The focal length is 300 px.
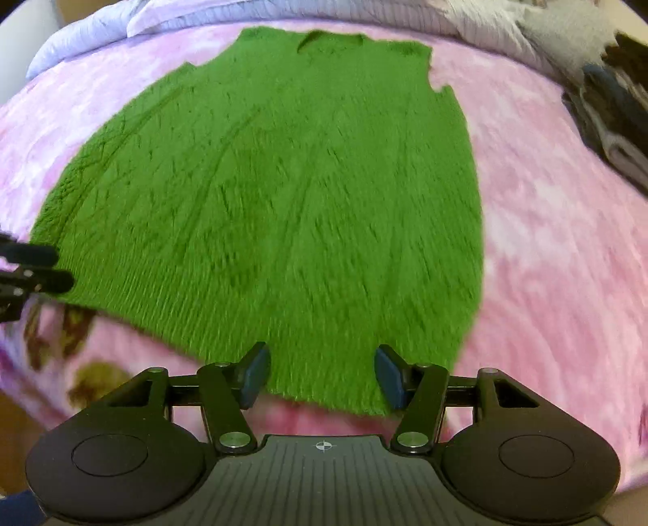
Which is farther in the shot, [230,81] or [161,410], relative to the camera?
[230,81]

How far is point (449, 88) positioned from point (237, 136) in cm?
31.6

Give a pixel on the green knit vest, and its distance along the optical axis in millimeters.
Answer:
(276, 194), 214 millimeters

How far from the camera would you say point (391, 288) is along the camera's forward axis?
0.180m

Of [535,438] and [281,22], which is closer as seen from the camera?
[535,438]

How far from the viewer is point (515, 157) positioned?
0.275 metres

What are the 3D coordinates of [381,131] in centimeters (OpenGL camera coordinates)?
(6.5, 13.7, -26.2)

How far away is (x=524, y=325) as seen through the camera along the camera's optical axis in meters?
0.173

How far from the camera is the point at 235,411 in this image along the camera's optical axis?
0.221ft

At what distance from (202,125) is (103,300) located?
196 mm

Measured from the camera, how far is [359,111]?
28.0 centimetres

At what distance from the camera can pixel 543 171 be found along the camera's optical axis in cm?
26.7

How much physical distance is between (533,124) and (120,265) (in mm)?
548

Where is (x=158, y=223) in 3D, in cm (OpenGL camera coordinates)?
(-11.6, 3.7, -19.8)

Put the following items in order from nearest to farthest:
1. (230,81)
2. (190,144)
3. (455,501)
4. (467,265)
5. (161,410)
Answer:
(455,501) < (161,410) < (467,265) < (190,144) < (230,81)

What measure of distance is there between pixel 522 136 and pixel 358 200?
0.300 meters

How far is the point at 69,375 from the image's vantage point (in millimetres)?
140

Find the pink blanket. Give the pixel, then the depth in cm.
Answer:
(566,242), 21.3 cm

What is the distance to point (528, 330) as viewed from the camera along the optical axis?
0.561 feet
